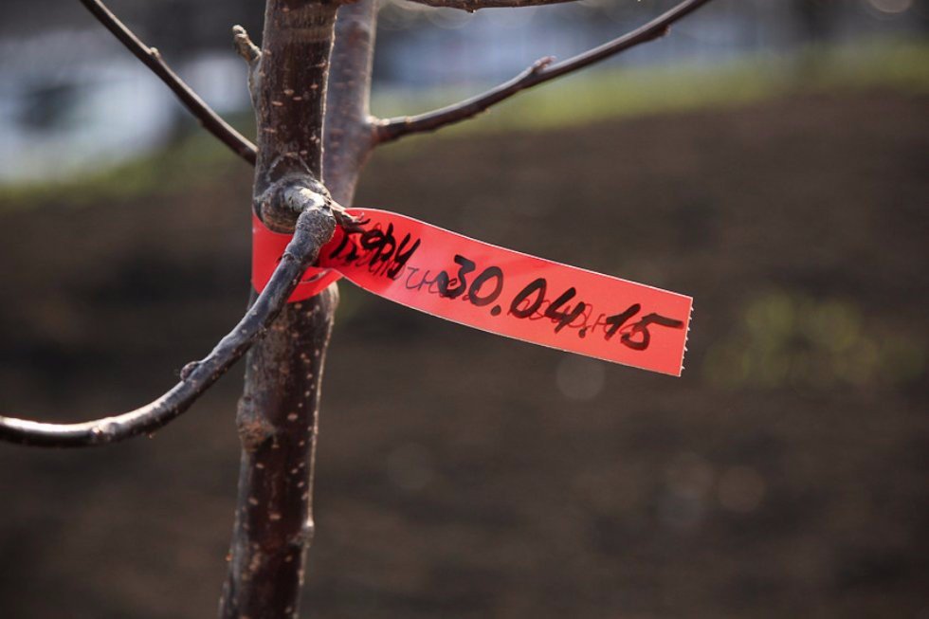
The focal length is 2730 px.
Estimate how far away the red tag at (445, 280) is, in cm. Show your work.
Edges: (251, 239), (689, 325)
Physical span ≈ 14.2 cm
Span in the image = sqrt((689 - 251)^2 + (325 - 239)^2) = 446 px
Depth = focal length * physical span / span in the image = 2730 * 14.2 / 446 = 86.9 cm
